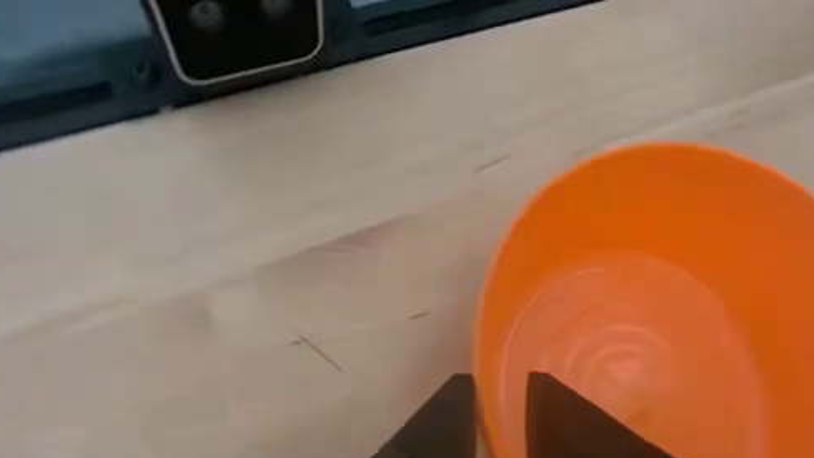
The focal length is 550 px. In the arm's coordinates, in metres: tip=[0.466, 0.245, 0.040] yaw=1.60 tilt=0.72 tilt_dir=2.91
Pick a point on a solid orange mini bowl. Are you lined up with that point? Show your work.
Solid orange mini bowl: pixel (688, 290)
Where the gripper would land, going straight down: (458, 422)
Error right in the picture ≈ 0.068 m
Error up in the picture ≈ 0.040 m
Picture right, in the arm's axes = (cos(yaw), sin(yaw)) = (cos(1.60), sin(1.60)) = (-0.029, 1.000)
Picture up, in the arm's axes = (-sin(yaw), cos(yaw)) = (-1.000, -0.029)
Move = error right · picture right + error up · picture up = 0.068 · (-0.029, 1.000) + 0.040 · (-1.000, -0.029) = (-0.042, 0.067) m
Target = tip + move = (0.466, 0.245) + (-0.042, 0.067) = (0.424, 0.312) m
Length of the move = √((-0.042)² + 0.067²) = 0.079 m
Lined up (within 0.02 m)? 0.079 ≥ 0.02, so no
